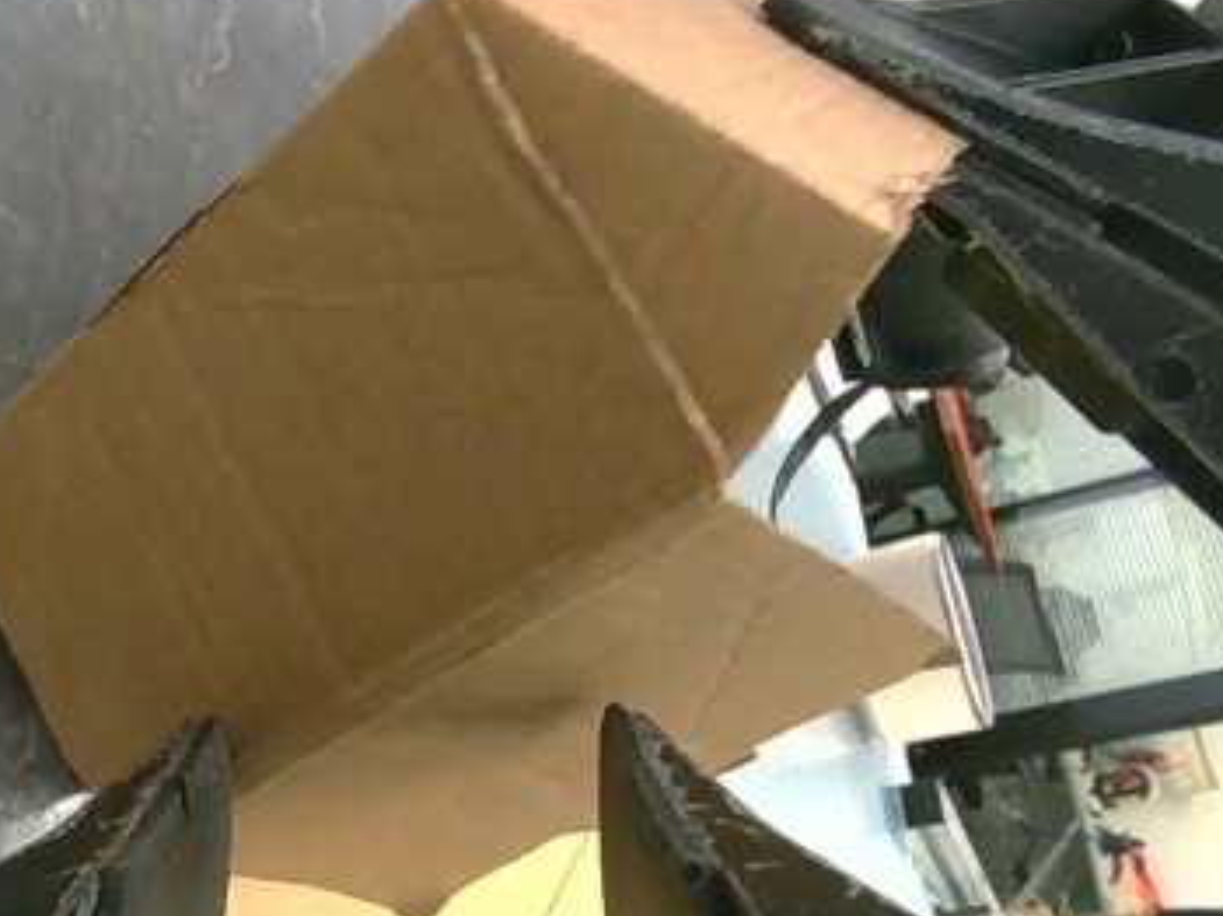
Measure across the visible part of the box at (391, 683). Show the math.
Actual size ≈ 10.9 cm
Edge pixels: (33, 683), (885, 683)
Apparent size = 885 − 33 = 852 px
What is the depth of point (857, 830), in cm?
68.4
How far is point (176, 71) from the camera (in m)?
0.259
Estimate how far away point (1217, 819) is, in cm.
371.7
